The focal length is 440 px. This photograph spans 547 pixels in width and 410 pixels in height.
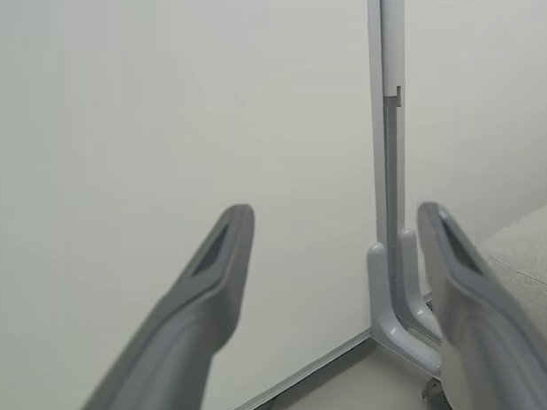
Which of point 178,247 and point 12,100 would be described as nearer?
point 12,100

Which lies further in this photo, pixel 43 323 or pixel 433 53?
pixel 433 53

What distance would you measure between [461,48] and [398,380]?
60.7 cm

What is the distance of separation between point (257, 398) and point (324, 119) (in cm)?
43.5

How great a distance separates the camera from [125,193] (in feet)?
1.681

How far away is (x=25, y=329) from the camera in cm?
49.9

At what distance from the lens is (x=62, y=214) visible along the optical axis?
487mm

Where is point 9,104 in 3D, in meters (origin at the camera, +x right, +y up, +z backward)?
(-0.244, 0.095, -0.440)

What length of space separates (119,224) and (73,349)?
0.490 ft

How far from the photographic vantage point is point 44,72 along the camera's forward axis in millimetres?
446

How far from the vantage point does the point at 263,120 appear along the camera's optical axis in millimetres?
572

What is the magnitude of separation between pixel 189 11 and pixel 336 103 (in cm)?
23.7

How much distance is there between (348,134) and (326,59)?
0.118 metres

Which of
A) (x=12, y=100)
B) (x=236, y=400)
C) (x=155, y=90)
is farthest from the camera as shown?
(x=236, y=400)

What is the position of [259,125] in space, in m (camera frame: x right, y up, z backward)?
(-0.017, 0.104, -0.572)

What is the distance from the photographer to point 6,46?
0.426 meters

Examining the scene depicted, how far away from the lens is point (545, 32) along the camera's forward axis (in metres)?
0.804

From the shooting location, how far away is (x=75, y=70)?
1.500 ft

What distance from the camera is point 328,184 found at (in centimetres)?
65.2

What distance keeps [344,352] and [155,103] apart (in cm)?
52.6

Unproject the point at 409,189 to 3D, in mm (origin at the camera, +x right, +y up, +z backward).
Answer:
(244, 27, -748)

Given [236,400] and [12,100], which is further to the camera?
[236,400]

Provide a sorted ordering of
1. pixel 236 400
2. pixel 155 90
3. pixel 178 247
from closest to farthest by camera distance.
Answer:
1. pixel 155 90
2. pixel 178 247
3. pixel 236 400
